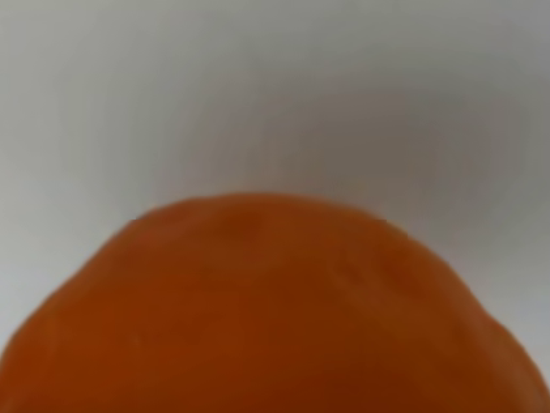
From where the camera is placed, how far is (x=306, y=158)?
146 millimetres

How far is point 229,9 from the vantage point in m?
0.137

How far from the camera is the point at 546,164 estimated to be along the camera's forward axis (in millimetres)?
146

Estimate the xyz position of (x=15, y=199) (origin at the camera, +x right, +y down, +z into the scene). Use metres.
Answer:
(-0.050, -0.001, 0.149)

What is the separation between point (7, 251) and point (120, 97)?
0.129ft

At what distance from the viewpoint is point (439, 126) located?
0.144 metres

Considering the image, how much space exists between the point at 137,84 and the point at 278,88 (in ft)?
0.083

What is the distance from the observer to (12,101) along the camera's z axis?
14.2 centimetres

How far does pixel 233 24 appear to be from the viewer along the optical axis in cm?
13.7

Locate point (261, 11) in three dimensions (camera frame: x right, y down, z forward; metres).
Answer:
(-0.002, -0.033, 0.137)

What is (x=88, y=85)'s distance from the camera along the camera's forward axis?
0.463 ft

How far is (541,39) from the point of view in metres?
0.138

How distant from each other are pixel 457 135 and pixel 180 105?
5.0 cm

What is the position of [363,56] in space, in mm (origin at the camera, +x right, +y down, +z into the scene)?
(15, -26, 139)

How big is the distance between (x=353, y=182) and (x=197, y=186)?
0.095 ft

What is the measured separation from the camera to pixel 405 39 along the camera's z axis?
0.454 feet

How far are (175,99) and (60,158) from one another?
0.081ft
